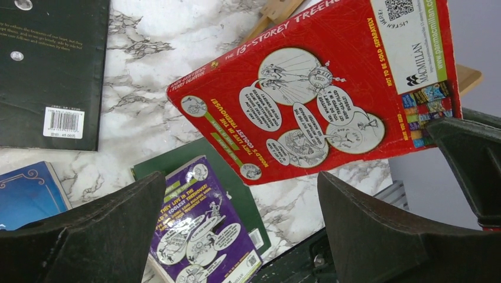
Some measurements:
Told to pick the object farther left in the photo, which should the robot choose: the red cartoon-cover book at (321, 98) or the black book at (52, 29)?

The black book.

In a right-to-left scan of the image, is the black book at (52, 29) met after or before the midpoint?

After.

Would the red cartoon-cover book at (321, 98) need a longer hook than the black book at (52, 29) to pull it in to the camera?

No.

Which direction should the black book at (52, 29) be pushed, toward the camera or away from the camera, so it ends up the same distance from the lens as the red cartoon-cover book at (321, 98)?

Toward the camera.

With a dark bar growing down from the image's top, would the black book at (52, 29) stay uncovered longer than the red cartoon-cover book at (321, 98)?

No.

